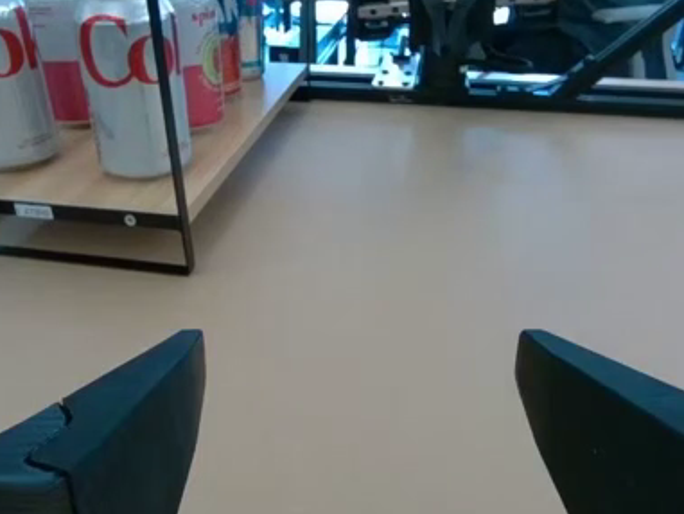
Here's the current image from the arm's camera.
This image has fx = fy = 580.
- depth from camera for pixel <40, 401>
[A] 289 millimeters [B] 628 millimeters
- [A] 289 millimeters
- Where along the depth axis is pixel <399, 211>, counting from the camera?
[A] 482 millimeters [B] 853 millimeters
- [A] 482 millimeters
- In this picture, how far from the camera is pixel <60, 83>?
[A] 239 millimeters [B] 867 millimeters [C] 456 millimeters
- [C] 456 millimeters
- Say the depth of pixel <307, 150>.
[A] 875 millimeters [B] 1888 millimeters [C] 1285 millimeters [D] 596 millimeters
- [D] 596 millimeters
